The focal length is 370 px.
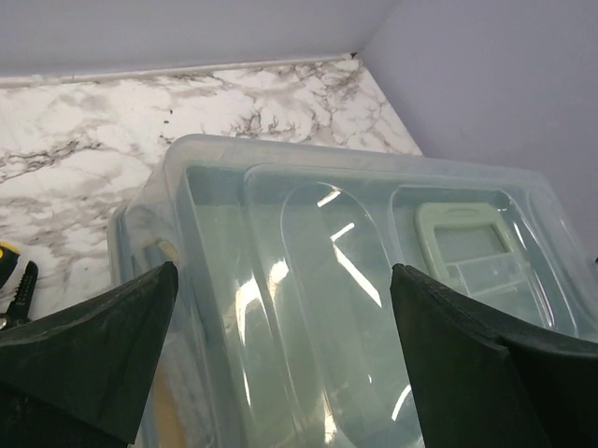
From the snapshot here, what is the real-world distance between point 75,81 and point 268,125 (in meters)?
0.228

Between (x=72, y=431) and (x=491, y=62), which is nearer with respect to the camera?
(x=72, y=431)

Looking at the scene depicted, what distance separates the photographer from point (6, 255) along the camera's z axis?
26.2 cm

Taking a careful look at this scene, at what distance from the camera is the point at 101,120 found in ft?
1.221

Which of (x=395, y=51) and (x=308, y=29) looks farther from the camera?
(x=395, y=51)

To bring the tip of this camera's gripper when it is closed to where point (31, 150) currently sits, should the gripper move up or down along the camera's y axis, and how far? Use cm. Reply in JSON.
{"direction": "up", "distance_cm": 8.9}

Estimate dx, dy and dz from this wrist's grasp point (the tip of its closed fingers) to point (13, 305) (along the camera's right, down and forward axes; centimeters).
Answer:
(-20.5, 3.8, 11.6)

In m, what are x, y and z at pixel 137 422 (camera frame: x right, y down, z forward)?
(-0.050, 0.060, 0.112)

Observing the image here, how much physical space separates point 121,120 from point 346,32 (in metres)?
0.427

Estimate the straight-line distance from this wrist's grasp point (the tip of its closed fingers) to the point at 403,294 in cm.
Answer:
4.7

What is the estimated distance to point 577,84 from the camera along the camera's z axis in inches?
20.69

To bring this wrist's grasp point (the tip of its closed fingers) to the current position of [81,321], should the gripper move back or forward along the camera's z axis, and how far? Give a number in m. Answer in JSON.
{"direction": "back", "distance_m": 0.063}

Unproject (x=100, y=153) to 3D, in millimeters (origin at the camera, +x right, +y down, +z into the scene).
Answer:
(-198, -74, 358)

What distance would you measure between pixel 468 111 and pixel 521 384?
0.666 metres

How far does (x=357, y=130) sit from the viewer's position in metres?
0.609

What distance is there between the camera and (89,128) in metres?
0.362

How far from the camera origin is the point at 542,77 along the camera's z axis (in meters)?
0.548

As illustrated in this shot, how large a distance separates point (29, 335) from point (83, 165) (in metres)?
0.316

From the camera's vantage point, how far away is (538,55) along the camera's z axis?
1.779 feet

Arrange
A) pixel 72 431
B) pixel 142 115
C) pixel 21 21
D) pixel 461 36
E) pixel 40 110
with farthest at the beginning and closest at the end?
1. pixel 461 36
2. pixel 142 115
3. pixel 40 110
4. pixel 21 21
5. pixel 72 431

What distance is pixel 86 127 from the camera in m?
0.361

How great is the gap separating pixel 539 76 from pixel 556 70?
0.071 feet

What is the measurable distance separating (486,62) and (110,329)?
0.676m

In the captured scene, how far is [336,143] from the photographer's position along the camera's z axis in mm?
566

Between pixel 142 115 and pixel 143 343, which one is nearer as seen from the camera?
pixel 143 343

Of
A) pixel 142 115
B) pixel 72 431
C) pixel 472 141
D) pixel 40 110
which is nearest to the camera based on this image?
pixel 72 431

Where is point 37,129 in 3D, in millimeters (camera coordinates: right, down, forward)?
(-244, -92, 335)
